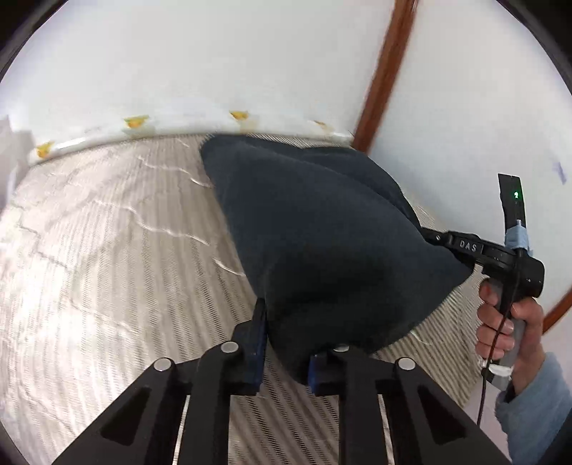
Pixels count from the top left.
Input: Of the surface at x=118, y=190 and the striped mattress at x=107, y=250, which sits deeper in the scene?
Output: surface at x=118, y=190
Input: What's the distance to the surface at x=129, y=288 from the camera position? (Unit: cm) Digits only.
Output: 14.4
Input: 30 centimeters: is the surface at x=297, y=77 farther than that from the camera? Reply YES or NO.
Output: YES
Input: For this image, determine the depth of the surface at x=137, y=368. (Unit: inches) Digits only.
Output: 4.1
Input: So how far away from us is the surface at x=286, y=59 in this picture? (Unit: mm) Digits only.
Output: 415
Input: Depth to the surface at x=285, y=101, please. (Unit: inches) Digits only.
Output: 19.9
